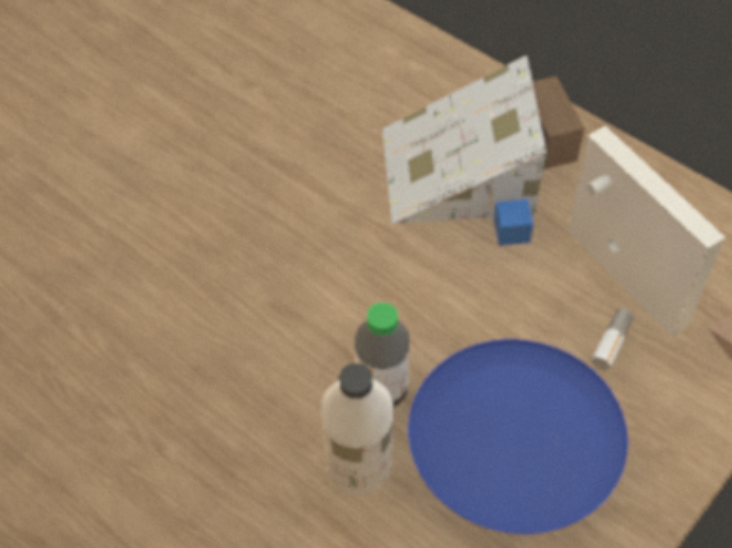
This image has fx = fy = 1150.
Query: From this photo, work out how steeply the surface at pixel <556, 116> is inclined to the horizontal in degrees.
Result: 0 degrees
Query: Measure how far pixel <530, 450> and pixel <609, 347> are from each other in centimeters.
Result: 14.4 cm
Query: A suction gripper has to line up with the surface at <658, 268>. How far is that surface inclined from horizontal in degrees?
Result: 90 degrees
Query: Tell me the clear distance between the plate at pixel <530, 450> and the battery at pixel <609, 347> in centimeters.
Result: 1.9 cm
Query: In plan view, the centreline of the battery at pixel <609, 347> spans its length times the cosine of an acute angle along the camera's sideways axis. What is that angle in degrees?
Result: 62 degrees
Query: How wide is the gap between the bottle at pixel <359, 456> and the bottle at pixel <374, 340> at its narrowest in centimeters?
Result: 3.3 cm
